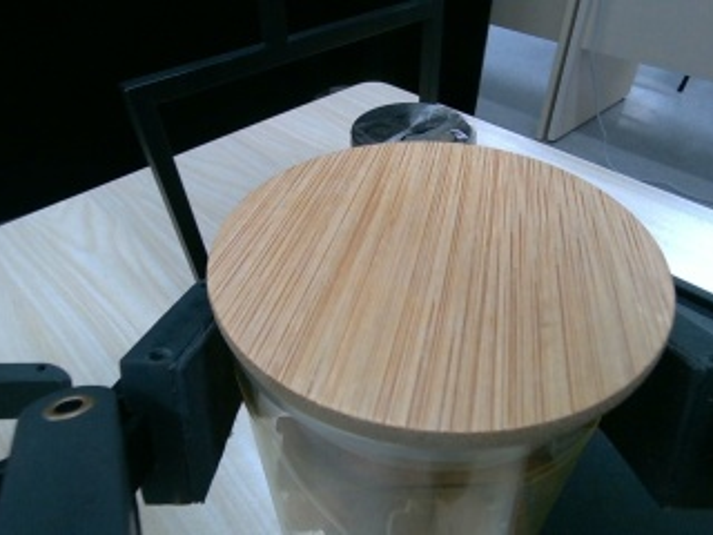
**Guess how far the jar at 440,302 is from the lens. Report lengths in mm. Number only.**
62

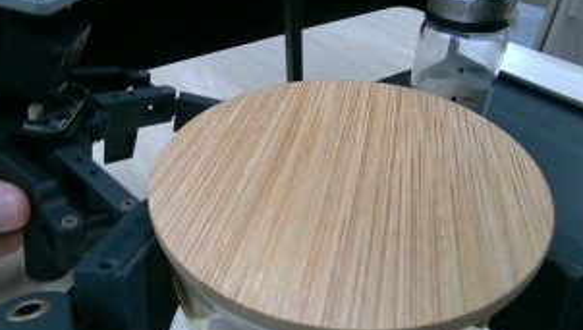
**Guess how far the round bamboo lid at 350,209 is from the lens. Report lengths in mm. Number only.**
62

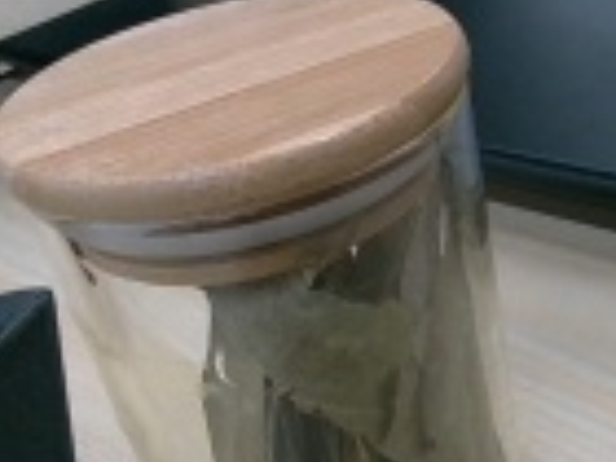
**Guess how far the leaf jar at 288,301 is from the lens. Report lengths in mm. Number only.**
106

